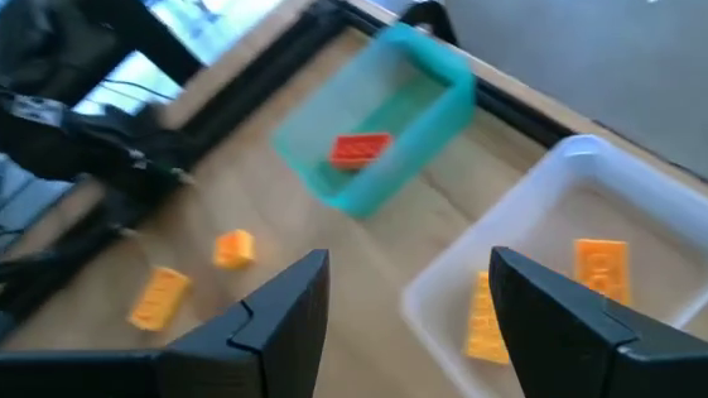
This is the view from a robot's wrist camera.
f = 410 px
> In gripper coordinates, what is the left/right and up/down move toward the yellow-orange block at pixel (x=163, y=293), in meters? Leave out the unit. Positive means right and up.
[-0.248, -0.208]
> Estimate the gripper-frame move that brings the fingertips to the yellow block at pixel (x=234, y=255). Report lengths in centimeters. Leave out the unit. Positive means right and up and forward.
[-16.1, -15.9, 28.8]
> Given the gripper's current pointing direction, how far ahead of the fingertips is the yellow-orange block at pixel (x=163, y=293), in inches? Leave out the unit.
11.4
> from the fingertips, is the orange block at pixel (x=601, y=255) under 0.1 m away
no
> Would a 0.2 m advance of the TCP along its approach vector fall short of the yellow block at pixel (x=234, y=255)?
yes
